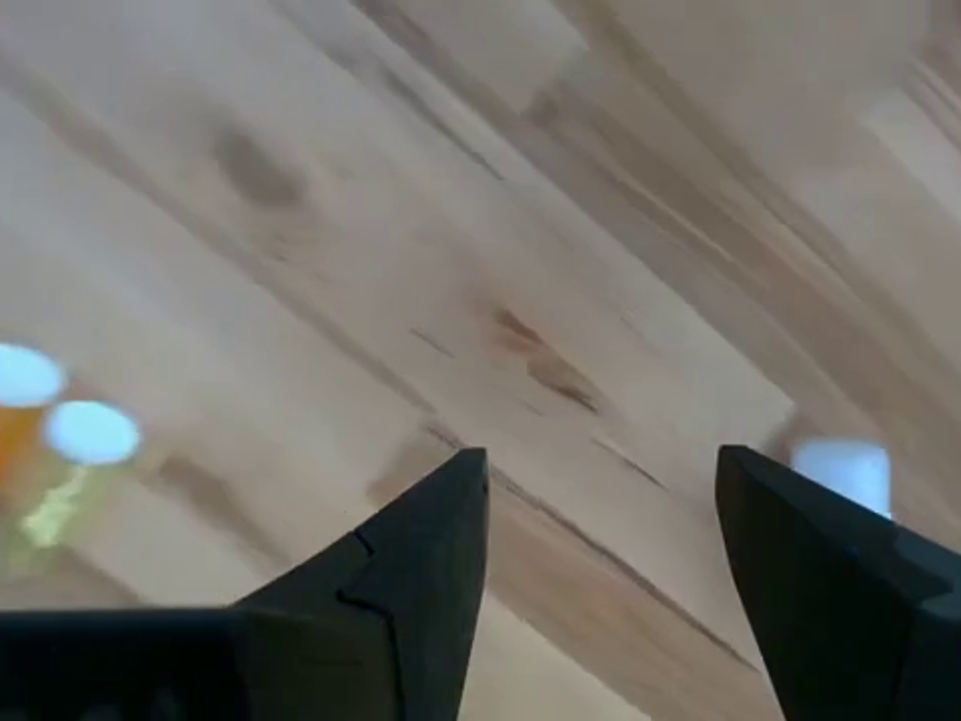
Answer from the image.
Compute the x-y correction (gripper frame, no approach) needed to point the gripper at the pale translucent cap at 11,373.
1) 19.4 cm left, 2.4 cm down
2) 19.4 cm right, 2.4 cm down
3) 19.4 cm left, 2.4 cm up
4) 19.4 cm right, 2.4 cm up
1)
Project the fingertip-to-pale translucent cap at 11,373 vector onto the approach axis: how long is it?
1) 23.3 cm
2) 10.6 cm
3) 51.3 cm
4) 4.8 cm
2)
